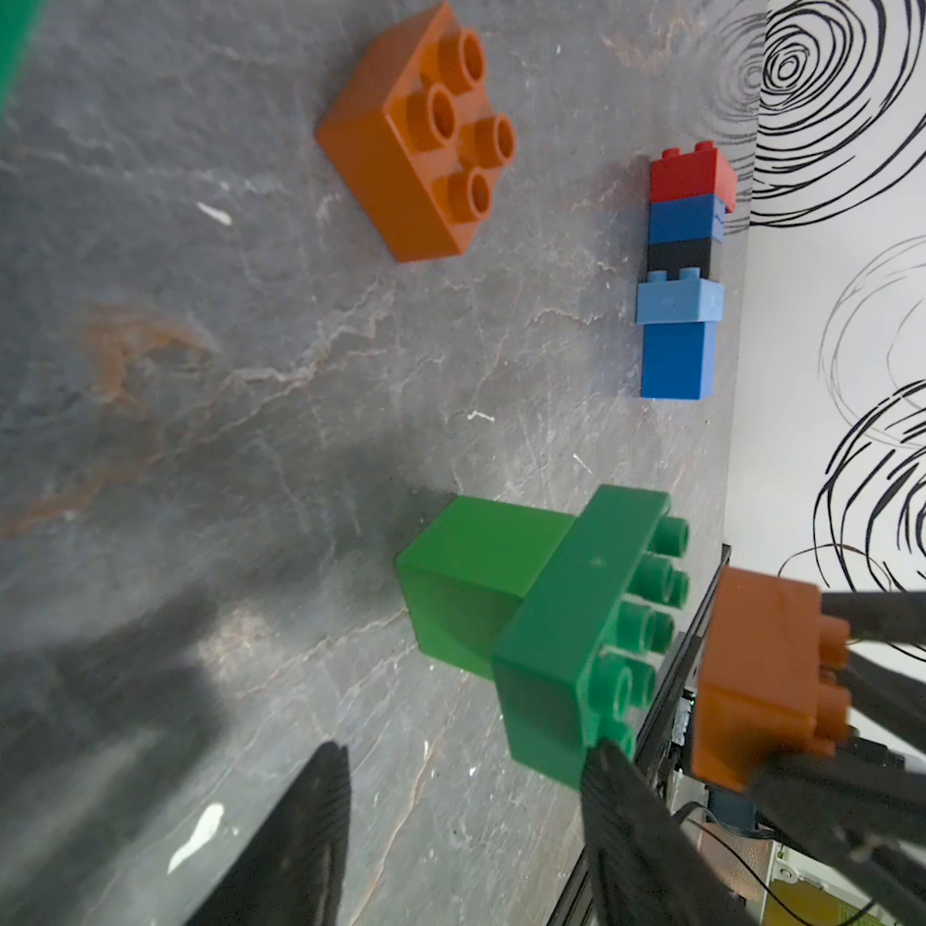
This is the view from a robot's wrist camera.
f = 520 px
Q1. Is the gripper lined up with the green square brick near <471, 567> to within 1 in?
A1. Yes

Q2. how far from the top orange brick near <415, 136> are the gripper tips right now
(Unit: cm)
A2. 10.9 cm

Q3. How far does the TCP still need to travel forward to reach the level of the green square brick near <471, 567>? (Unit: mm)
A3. 41 mm

